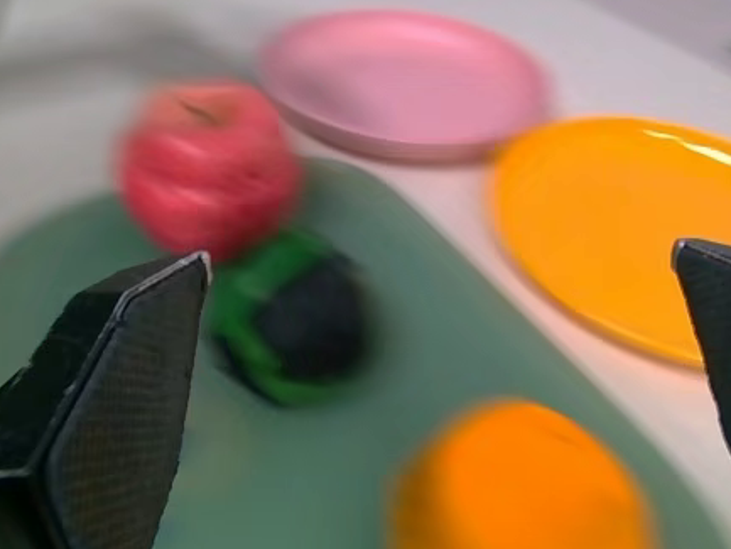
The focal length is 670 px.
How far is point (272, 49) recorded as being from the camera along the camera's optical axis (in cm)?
45.1

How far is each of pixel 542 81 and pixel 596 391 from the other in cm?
25.5

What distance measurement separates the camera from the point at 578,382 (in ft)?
0.91

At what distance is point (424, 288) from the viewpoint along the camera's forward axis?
12.33 inches

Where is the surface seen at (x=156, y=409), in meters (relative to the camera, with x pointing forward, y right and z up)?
(0.080, -0.025, -0.016)

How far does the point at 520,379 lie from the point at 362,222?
0.12 meters

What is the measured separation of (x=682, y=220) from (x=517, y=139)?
0.10 metres

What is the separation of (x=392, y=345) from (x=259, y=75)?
0.26m

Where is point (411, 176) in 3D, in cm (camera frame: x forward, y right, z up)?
(37.6, 2.6, 5.6)

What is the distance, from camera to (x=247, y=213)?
10.79 inches

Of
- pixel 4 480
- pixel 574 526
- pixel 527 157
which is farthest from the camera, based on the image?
pixel 527 157

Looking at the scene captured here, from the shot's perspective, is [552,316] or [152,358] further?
[552,316]

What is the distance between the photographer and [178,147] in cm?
26.1

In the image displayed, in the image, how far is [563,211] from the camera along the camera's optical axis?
36.1 centimetres

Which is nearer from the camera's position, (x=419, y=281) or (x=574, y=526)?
(x=574, y=526)

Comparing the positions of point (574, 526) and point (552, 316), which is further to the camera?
point (552, 316)

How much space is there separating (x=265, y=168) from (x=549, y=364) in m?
0.15

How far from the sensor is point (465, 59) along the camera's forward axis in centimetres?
48.6

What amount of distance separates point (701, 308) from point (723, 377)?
10 mm

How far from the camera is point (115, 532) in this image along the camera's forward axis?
0.07 meters

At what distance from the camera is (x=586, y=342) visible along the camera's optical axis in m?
0.29

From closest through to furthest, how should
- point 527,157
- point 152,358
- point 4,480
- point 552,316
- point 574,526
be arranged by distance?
point 4,480 < point 152,358 < point 574,526 < point 552,316 < point 527,157

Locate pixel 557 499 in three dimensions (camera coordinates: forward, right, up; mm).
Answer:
(178, 51, -59)
